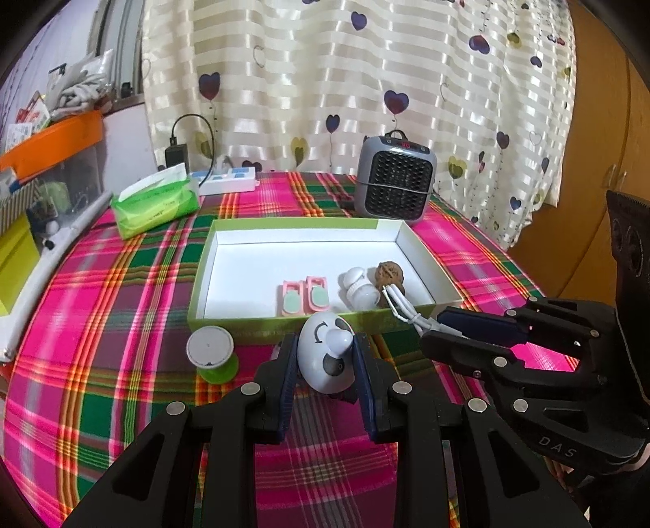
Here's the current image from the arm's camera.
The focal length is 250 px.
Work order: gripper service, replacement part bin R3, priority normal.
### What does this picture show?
It shows black robot grippers working over a plaid-covered table with a shallow open box and various small household items on it.

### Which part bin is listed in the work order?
The work order lists part bin R3.

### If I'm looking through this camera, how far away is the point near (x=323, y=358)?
0.110 m

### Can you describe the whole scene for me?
A table covered with a bright pink and green plaid cloth holds an open green-and-white box with a few small items inside, along with a green-and-white container, a green soft pack and a small grey and black appliance. Black robot gripper jaws reach in from the bottom, holding a white object with a face on it, and another black robot arm is on the right. Behind the table are a pale curtain with a heart pattern and a wooden cabinet.

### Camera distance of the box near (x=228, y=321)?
0.165 m

